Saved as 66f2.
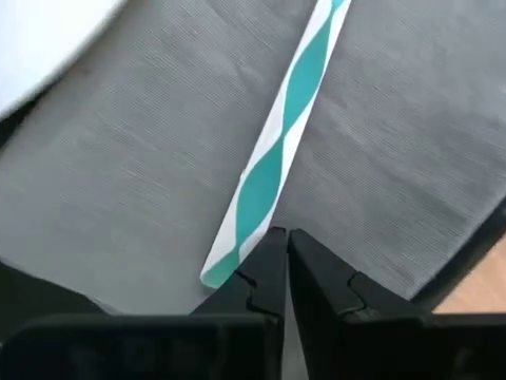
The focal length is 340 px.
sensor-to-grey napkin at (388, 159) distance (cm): 10
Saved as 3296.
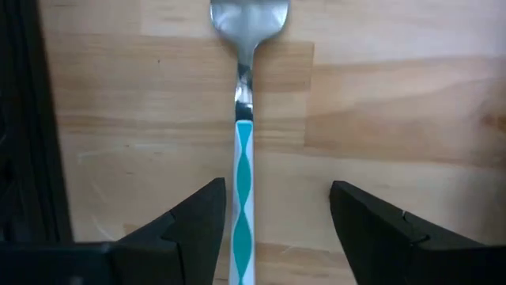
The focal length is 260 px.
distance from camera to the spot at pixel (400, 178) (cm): 8
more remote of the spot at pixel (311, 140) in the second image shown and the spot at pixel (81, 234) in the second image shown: spot at pixel (81, 234) in the second image shown
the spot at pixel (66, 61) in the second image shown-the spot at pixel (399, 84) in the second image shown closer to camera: spot at pixel (399, 84) in the second image shown
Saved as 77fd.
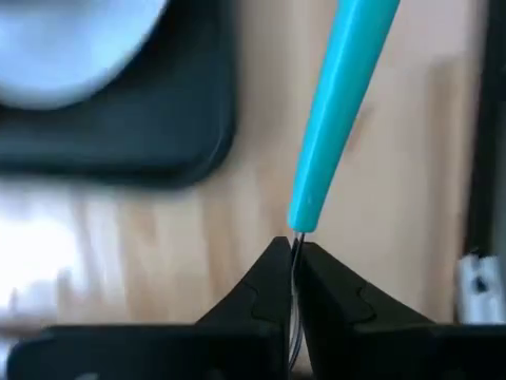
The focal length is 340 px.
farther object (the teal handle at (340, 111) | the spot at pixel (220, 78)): spot at pixel (220, 78)
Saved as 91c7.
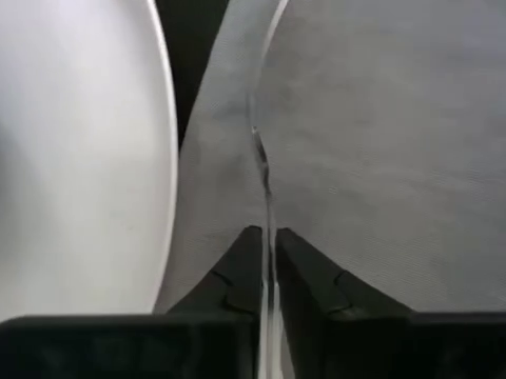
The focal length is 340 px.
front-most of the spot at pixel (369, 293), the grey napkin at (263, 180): spot at pixel (369, 293)
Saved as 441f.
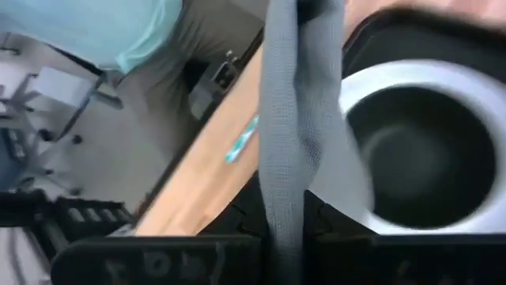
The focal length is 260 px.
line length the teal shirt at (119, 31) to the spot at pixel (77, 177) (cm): 134
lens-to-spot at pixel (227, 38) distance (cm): 88
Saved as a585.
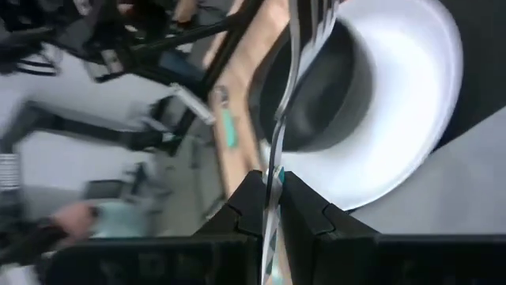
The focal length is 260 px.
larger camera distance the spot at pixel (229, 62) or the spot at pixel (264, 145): spot at pixel (229, 62)
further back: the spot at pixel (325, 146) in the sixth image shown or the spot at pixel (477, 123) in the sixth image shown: spot at pixel (325, 146) in the sixth image shown
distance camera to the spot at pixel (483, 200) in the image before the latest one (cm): 24
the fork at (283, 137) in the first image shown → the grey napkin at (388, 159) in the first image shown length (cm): 3
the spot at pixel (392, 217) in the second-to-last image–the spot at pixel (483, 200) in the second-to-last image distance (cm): 8
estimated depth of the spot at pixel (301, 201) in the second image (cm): 9
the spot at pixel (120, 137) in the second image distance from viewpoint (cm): 10
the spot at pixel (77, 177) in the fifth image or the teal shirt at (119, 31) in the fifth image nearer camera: teal shirt at (119, 31) in the fifth image
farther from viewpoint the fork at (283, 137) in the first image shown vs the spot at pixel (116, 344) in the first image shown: fork at (283, 137) in the first image shown
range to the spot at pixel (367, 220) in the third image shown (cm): 24
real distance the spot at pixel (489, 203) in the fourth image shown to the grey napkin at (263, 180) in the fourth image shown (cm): 7
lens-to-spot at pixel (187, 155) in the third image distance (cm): 26
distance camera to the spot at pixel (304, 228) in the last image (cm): 7
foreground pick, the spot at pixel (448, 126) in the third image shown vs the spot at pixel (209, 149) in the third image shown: spot at pixel (448, 126) in the third image shown
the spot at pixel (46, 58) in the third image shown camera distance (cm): 27
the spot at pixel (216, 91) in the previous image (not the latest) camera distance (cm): 44
